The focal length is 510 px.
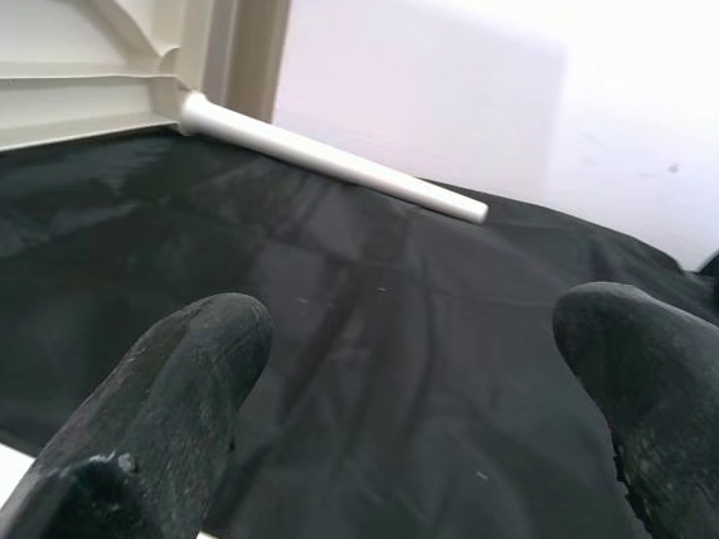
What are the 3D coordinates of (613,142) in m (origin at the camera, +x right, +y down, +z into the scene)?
(0.309, -0.154, 0.607)

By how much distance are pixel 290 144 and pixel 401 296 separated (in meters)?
0.30

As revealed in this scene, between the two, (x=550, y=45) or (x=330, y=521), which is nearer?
(x=330, y=521)

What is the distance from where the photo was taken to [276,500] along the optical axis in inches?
6.85

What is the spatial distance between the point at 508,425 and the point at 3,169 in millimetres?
349

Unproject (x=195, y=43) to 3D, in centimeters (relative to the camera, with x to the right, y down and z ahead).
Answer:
(-17.7, -24.4, 54.8)

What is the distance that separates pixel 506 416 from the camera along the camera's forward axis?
243 millimetres

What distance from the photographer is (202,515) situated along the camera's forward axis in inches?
2.98

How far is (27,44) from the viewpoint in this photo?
0.36m

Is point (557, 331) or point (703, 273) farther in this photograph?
point (703, 273)

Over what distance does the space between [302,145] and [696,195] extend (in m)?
0.47

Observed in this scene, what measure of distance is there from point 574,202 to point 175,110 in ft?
1.60

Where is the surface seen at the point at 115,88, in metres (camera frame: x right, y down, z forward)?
(-0.222, -0.165, 0.464)

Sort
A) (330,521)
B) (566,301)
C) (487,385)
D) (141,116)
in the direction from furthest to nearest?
(141,116), (487,385), (330,521), (566,301)

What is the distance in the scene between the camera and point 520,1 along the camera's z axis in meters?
0.58

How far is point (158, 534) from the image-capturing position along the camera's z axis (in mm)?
63

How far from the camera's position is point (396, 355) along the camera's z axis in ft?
0.87

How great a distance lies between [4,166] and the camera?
0.34 metres

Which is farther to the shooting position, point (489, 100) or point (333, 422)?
point (489, 100)

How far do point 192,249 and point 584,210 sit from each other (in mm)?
505

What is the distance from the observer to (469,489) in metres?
0.20

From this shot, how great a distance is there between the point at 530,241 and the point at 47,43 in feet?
1.48

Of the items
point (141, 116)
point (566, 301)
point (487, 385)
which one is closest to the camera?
point (566, 301)
